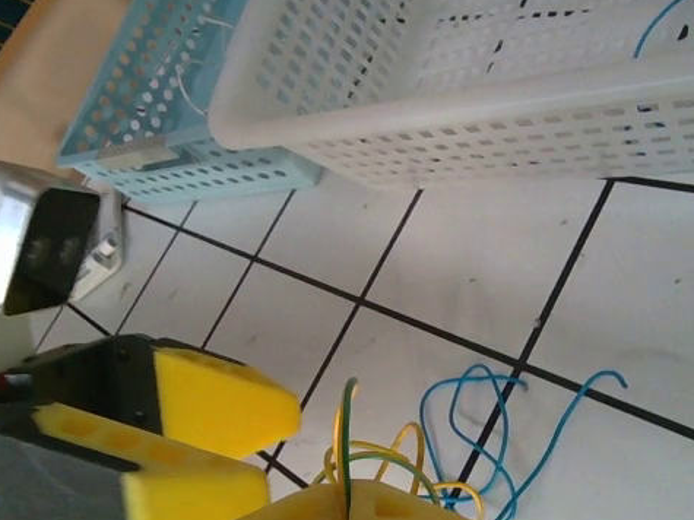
[INFO] depth to the spot at <180, 176> (cm): 41.4
[INFO] the spot at <357, 332> camera depth (cm): 31.5
[INFO] nearer to lens (the spot at <596, 365> / the spot at <252, 357>): spot at <596, 365>
[INFO] the spot at <230, 100> observed depth (cm): 29.4
[INFO] the spot at <598, 28> observed depth (cm): 32.0
[INFO] the spot at <219, 224> range from camera (cm): 43.0
[INFO] distance between the spot at <596, 365> and the spot at <180, 176> (cm): 30.1
